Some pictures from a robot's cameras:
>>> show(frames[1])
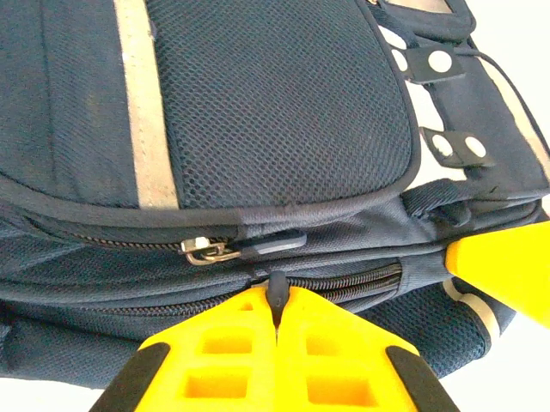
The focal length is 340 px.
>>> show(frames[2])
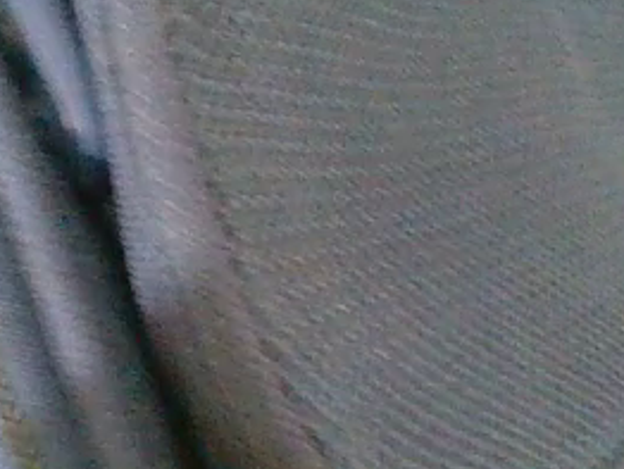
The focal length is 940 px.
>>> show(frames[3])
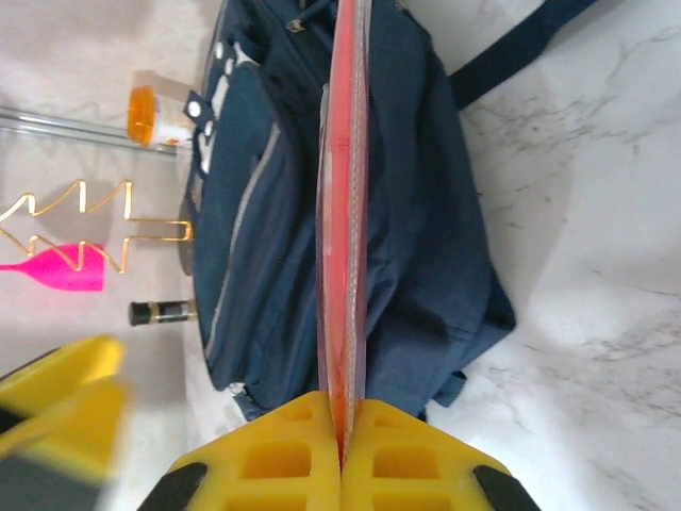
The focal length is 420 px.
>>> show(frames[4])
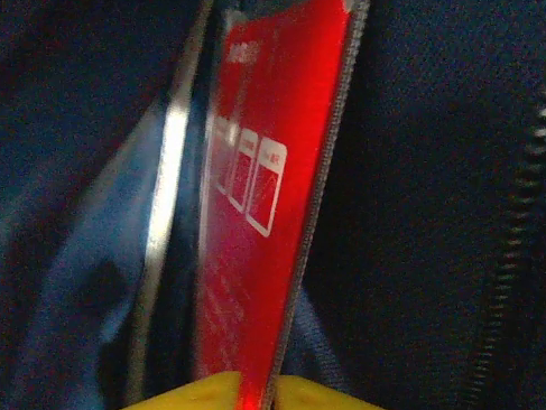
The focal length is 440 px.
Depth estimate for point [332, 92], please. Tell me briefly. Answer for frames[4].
Looking through the camera, point [332, 92] is about 8.5 centimetres away.
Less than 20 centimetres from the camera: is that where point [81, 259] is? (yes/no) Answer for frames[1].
yes
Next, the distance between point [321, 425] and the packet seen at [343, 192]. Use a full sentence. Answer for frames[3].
Point [321, 425] and the packet seen at [343, 192] sit about 4.3 centimetres from each other.
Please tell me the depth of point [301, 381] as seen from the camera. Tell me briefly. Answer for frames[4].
Point [301, 381] appears at a camera distance of 8.4 centimetres.
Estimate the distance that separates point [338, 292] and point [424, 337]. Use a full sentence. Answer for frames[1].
Measured point to point, point [338, 292] and point [424, 337] are 6.5 centimetres apart.
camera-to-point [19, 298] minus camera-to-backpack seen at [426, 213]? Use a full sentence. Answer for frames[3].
How much farther point [19, 298] is than the backpack seen at [426, 213] from the camera: 48.5 centimetres.
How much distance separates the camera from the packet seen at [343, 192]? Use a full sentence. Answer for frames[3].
Measured from the camera, the packet seen at [343, 192] is 7.8 centimetres away.
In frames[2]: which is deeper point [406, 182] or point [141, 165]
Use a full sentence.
Of the two, point [406, 182] and point [141, 165], the farther is point [406, 182].
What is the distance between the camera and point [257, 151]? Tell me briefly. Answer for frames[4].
Point [257, 151] has a depth from the camera of 11.4 centimetres.
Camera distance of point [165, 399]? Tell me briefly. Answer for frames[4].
Point [165, 399] appears at a camera distance of 7.5 centimetres.
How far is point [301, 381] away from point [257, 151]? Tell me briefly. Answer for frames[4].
Point [301, 381] and point [257, 151] are 5.7 centimetres apart.
